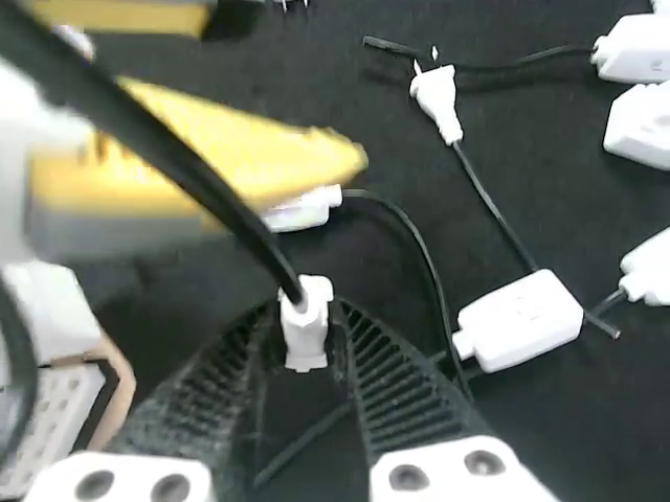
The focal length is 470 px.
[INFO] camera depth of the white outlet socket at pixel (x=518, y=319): 0.214m
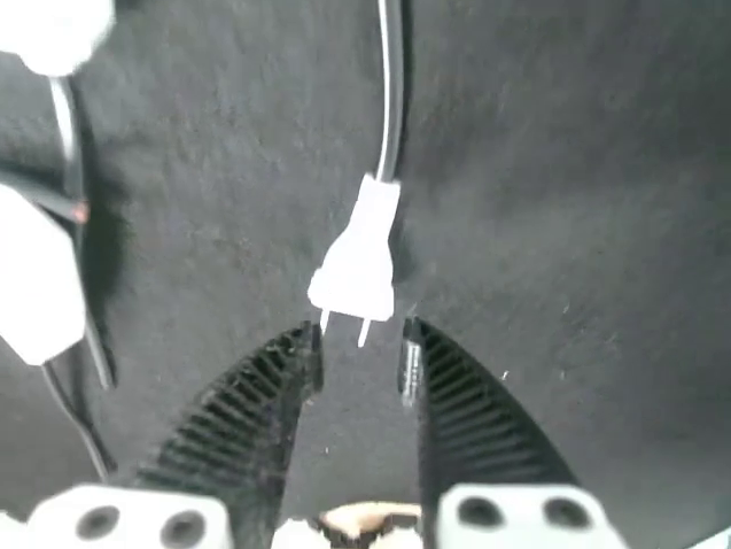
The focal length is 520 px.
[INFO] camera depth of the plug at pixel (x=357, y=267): 0.152m
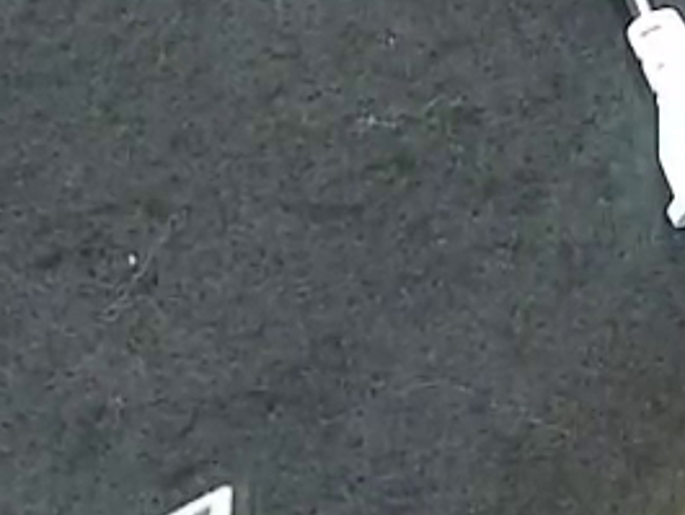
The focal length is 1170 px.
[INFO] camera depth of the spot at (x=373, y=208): 0.206m
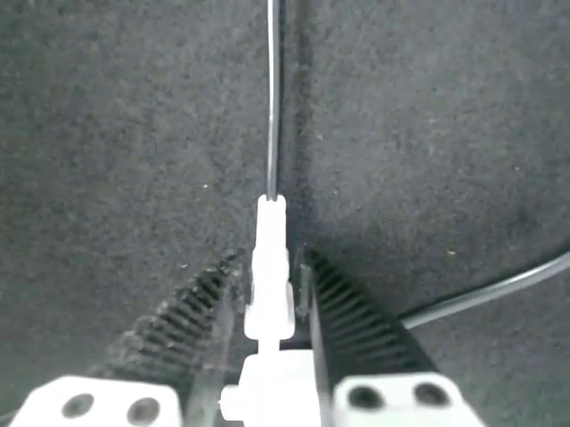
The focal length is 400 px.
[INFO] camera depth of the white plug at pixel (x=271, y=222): 0.116m
